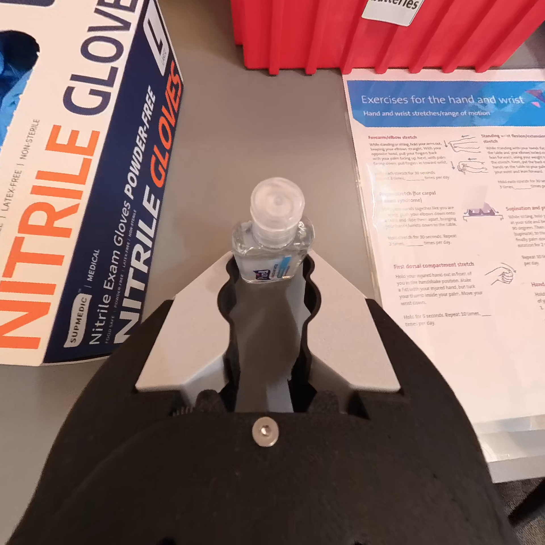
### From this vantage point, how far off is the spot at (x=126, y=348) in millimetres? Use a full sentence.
Relative to the camera, the spot at (x=126, y=348) sits at a depth of 74 mm.

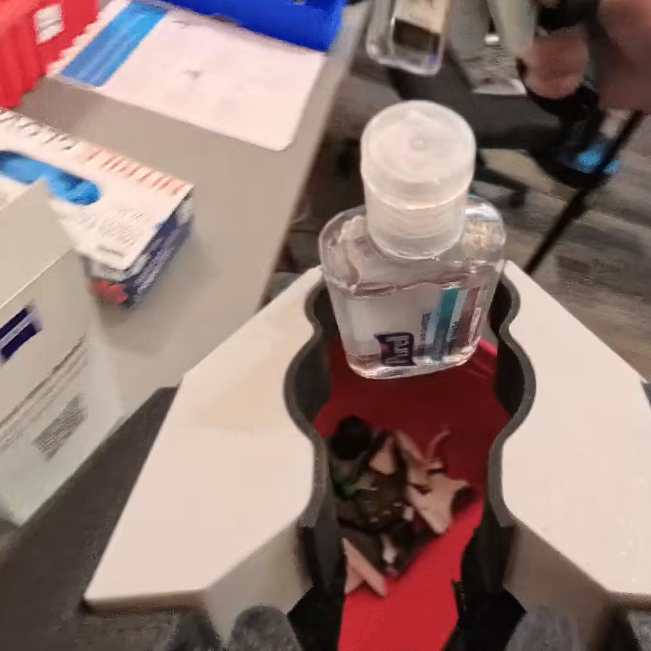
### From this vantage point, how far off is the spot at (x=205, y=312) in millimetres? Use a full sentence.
Relative to the camera, the spot at (x=205, y=312) sits at a depth of 560 mm.

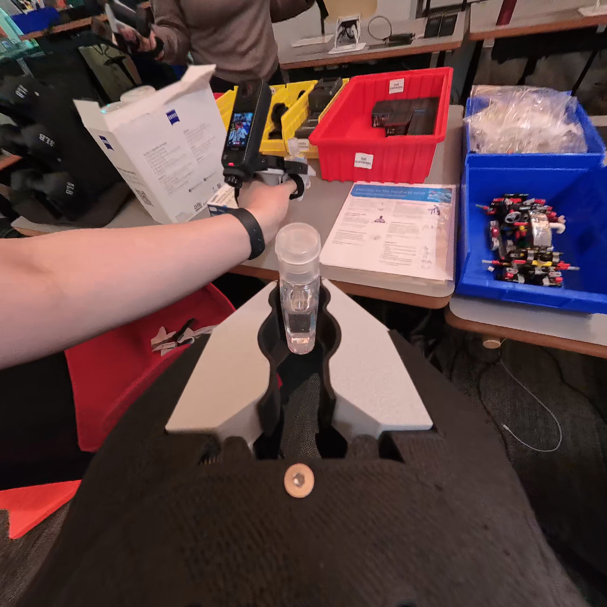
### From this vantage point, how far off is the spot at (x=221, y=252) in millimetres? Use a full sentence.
Relative to the camera, the spot at (x=221, y=252) sits at a depth of 289 mm.

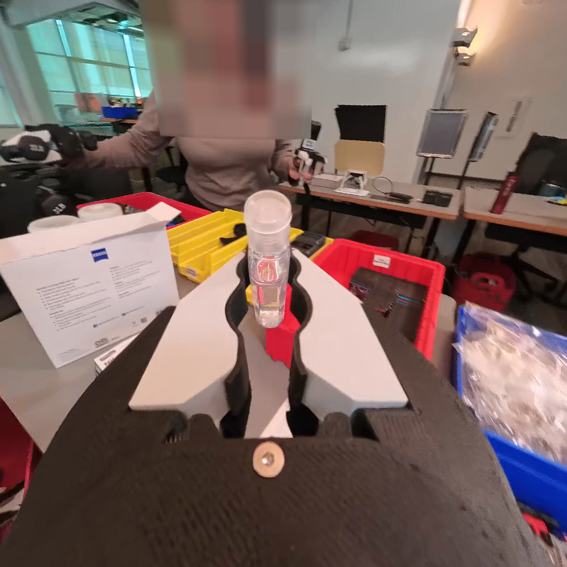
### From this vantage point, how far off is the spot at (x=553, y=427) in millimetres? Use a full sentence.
Relative to the camera, the spot at (x=553, y=427) sits at a depth of 386 mm.

